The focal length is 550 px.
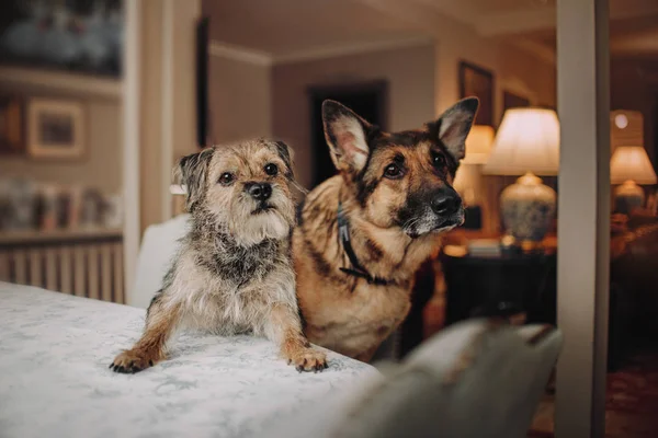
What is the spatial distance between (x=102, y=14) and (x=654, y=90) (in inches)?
76.4

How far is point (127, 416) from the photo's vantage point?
625mm

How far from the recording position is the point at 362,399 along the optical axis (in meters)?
0.46

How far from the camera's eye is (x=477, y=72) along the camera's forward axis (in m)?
5.24

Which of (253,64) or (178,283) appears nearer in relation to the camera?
(178,283)

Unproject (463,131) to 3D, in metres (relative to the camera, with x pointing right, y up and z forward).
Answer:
(0.23, 0.15, 0.94)

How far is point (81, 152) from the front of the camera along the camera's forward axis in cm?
236

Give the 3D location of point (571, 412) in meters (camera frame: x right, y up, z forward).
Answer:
(0.51, -0.40, 1.15)

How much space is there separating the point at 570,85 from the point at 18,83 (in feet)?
5.97

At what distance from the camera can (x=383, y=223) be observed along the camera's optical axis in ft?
3.02

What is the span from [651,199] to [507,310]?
67.8 inches

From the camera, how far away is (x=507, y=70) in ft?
17.5

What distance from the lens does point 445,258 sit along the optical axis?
10.2 ft

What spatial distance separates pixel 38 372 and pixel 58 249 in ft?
6.77

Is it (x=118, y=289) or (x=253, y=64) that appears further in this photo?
(x=253, y=64)

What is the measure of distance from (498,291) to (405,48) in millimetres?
3617

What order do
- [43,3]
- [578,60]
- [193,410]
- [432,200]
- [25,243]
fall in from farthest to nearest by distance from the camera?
1. [25,243]
2. [43,3]
3. [578,60]
4. [432,200]
5. [193,410]

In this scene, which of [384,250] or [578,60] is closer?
[384,250]

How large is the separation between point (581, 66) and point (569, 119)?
0.36 ft

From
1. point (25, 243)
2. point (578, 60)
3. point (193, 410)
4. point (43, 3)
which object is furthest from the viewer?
point (25, 243)

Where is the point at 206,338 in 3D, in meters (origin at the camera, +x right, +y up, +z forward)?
(-0.20, -0.19, 0.89)

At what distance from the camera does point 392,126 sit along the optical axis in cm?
582

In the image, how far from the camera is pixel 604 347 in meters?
1.16
